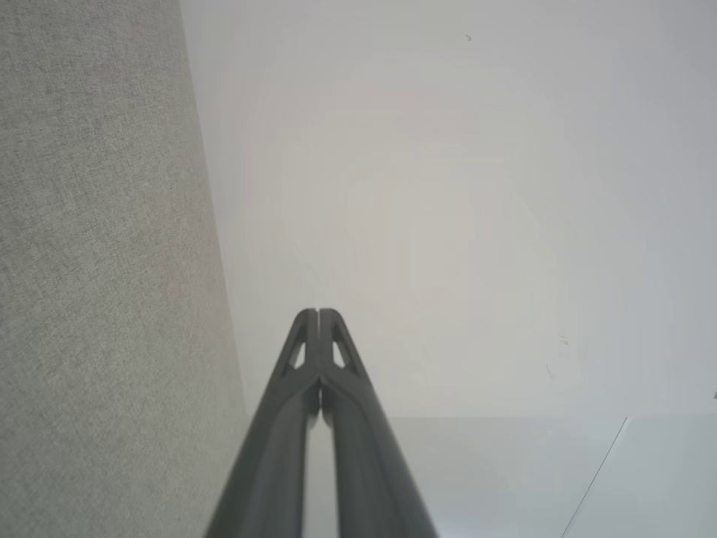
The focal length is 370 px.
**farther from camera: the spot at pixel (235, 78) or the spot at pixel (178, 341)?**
The spot at pixel (235, 78).

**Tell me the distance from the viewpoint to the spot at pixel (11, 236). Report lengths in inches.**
Approximately 5.6 in.

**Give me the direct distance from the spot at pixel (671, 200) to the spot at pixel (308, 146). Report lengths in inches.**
Approximately 20.9 in.

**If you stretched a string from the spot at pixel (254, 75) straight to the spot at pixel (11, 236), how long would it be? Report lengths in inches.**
Approximately 18.4 in.

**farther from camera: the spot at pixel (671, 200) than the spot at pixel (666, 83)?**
Yes.

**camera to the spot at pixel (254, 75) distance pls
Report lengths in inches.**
Approximately 20.6 in.

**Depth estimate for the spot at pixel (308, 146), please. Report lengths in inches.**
Approximately 22.1 in.

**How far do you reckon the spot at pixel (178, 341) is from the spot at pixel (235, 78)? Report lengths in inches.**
Approximately 16.2 in.

